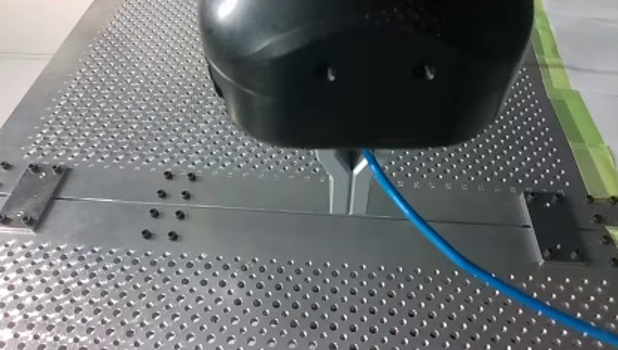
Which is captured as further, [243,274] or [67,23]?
[67,23]

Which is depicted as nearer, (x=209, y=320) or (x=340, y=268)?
(x=209, y=320)

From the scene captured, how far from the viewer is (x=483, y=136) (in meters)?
0.63

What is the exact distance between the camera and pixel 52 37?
0.89m

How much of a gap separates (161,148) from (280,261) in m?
0.24

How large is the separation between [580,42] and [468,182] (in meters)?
0.42

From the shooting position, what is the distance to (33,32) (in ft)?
2.97

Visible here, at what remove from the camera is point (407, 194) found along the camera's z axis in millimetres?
563

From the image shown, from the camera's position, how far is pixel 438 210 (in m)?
0.55

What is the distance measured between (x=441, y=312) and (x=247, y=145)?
32.5cm

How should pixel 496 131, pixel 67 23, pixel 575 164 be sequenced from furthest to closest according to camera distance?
pixel 67 23 → pixel 496 131 → pixel 575 164

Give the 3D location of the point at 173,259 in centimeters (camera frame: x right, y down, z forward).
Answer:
(-15.0, 9.4, 49.9)

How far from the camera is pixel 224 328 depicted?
0.45m

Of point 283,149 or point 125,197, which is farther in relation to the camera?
point 283,149

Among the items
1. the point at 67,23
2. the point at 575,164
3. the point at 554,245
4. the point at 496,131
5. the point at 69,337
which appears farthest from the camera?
the point at 67,23

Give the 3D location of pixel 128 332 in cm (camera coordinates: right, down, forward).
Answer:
(-17.9, 15.7, 44.8)

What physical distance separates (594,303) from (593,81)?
0.41m

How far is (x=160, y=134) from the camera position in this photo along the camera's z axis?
0.63 m

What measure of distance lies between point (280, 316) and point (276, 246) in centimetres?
8.4

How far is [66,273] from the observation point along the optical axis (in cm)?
48.8

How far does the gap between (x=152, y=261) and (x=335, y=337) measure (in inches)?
8.53

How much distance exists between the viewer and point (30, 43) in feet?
2.92

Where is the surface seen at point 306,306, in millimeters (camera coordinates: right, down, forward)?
(-3, 135, 464)
